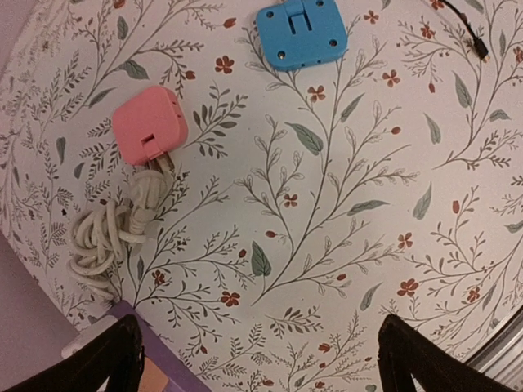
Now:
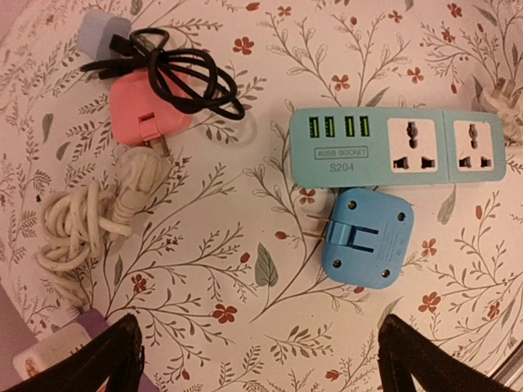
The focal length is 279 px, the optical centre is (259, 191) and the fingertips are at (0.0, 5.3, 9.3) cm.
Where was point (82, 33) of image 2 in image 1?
[78, 60]
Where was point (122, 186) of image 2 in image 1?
[134, 204]
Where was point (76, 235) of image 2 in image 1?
[101, 247]
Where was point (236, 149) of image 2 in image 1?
[226, 162]
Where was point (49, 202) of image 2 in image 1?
[76, 221]
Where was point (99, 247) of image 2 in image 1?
[121, 253]
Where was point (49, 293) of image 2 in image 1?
[84, 290]
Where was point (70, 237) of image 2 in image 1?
[97, 248]
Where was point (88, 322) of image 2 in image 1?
[120, 313]
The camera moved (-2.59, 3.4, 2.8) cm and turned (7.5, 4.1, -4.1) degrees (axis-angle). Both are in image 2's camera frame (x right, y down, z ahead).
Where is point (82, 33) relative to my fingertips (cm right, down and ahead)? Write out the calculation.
Match in image 1: (78, 60)
Lens distortion: too large to triangulate
Estimated depth ≈ 18.2 cm
Right of the camera ≈ -15.3 cm
Down from the camera ≈ -13.7 cm
Offset = (right, down, depth) − fingertips = (-15.3, -13.7, 18.2) − (0.0, 5.3, 9.3) = (-15.3, -19.0, 8.9) cm
If I closed now, would that point be between the fingertips? no
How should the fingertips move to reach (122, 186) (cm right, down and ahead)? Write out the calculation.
Match in image 1: (134, 204)
Lens distortion: large, but it mostly cancels out here
Without the rotation = (134, 204) rotated by (-7.5, -4.1, 4.1) degrees = (105, 232)
Disparity in y = 232 − 186 = 46 px
Pixels from centre = 232 − 191 = 41 px
Depth = (focal length × move down − pixels from centre × move ahead) ÷ disparity = (279 × 3.4 − 41 × 2.8) ÷ 46 = (948.6 − 114.8) ÷ 46 = 833.8 ÷ 46 = 18.1 cm
Right of the camera ≈ -9.6 cm
Down from the camera ≈ -0.4 cm
Offset = (right, down, depth) − fingertips = (-9.6, -0.4, 18.1) − (0.0, 5.3, 9.3) = (-9.6, -5.7, 8.8) cm
If I closed now, would that point be between the fingertips? no
